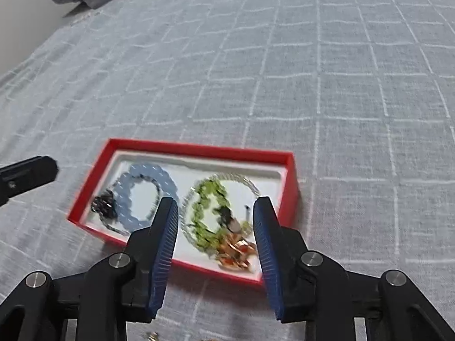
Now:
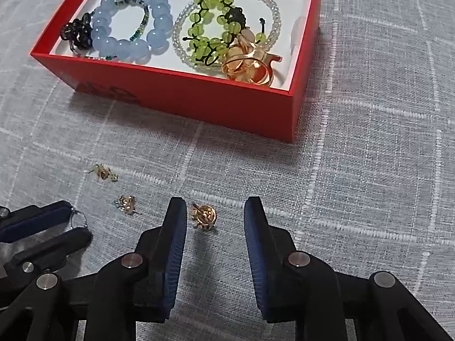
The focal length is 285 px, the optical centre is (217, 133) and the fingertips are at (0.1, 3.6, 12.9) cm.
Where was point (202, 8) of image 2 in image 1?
[201, 197]
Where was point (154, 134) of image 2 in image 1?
[171, 287]
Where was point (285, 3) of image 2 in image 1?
[265, 188]
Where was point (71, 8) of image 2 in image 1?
[96, 178]
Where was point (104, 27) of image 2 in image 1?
[126, 203]
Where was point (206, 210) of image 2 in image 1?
out of view
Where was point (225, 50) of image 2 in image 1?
[218, 240]
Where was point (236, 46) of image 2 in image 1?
[227, 234]
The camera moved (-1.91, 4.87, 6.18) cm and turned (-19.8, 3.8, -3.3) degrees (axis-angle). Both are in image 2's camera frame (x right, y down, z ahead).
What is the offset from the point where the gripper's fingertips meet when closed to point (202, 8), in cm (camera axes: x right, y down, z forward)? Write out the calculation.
Match in image 1: (201, 197)
Lens distortion: too large to triangulate
Depth by eye ≈ 16.6 cm
Right of the camera ≈ -0.9 cm
Down from the camera ≈ -7.9 cm
Offset = (right, down, depth) - fingertips = (-0.9, -7.9, 16.6) - (0.1, 3.6, 12.9) = (-1.0, -11.5, 3.7) cm
Would closing now pinch that exact spot? no
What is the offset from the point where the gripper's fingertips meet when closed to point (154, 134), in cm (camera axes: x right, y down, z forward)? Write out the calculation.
Match in image 1: (171, 287)
Lens distortion: too large to triangulate
Depth by eye ≈ 18.5 cm
Right of the camera = (x - centre x) · depth / focal length = (154 - 217) · 18.5 / 285 = -4.1 cm
Down from the camera = (y - centre y) · depth / focal length = (134 - 133) · 18.5 / 285 = 0.1 cm
Offset = (right, down, depth) - fingertips = (-4.1, 0.1, 18.5) - (0.1, 3.6, 12.9) = (-4.2, -3.5, 5.6) cm
Would closing now pinch that exact spot? no
